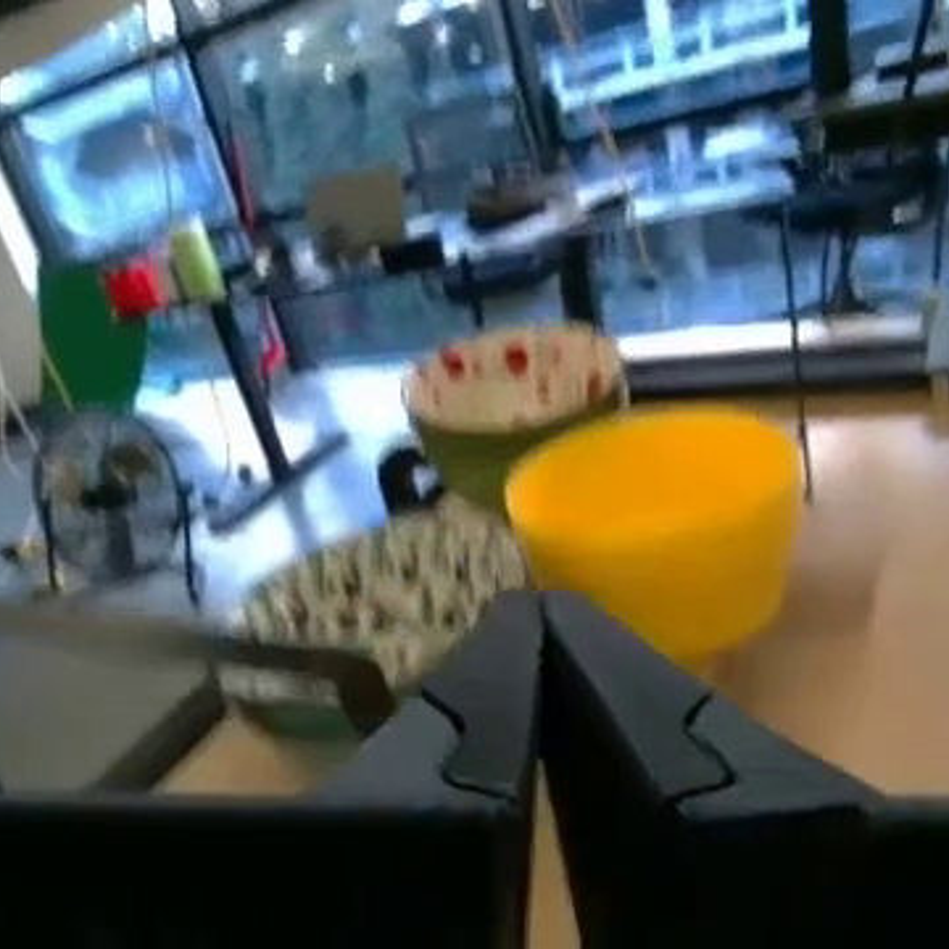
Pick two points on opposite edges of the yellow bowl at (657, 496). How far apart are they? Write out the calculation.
Real size ≈ 10.4 cm
Edges: (517, 536), (794, 536)
Apparent size = 794 - 517 = 277 px
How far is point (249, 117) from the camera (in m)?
3.65
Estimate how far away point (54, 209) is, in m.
4.19
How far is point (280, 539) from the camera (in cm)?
281.2
